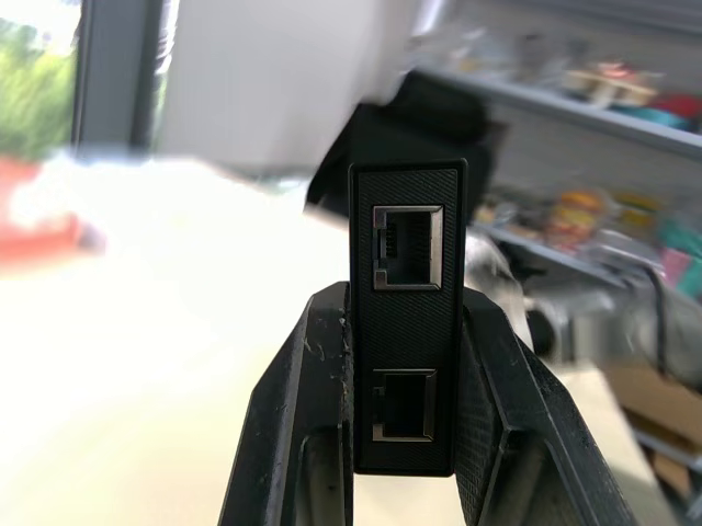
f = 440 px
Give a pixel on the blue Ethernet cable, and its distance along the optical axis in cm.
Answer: This photo doesn't show any blue Ethernet cable.
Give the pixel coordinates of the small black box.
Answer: column 408, row 319
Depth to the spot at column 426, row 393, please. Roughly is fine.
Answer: Around 8 cm.
